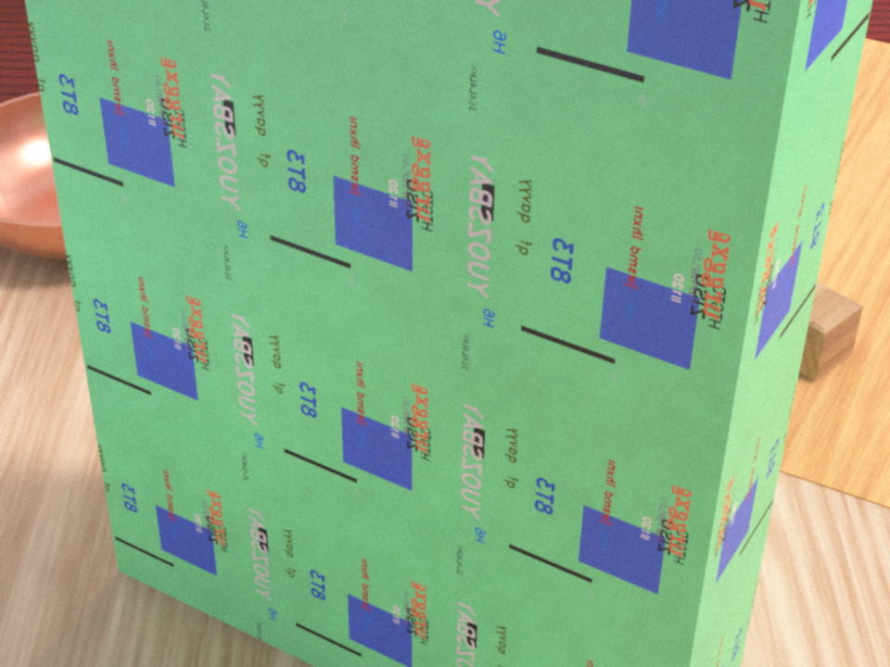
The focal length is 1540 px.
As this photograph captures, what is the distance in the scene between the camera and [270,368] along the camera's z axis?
17.30 inches

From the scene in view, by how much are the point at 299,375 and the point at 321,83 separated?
0.10 metres

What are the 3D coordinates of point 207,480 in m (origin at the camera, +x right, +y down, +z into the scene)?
(-0.075, 0.046, 0.485)

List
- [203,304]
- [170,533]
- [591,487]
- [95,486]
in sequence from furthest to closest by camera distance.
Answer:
[95,486]
[170,533]
[203,304]
[591,487]

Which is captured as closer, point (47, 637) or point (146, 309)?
point (146, 309)

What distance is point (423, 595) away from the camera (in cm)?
45.8

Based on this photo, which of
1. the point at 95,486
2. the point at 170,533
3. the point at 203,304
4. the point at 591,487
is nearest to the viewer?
the point at 591,487

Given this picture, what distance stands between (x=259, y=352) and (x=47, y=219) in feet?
1.02

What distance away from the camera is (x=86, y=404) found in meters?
0.62

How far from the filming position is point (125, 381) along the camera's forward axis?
480 millimetres

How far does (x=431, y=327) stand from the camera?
0.40 meters

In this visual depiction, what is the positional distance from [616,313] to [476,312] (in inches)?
1.56

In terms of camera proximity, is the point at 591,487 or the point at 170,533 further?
the point at 170,533

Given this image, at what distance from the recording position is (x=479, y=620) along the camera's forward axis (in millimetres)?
451

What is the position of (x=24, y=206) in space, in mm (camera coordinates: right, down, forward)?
(-197, -60, 722)

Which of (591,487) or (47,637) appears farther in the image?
(47,637)

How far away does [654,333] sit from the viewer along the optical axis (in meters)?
0.36

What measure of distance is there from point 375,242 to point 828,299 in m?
0.30

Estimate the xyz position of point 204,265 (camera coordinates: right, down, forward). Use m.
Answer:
(-0.067, -0.019, 0.430)

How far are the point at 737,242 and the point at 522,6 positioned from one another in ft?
0.23

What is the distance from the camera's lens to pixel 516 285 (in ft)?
1.23

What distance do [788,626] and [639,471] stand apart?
0.562 feet

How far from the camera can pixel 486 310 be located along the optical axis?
1.258 feet
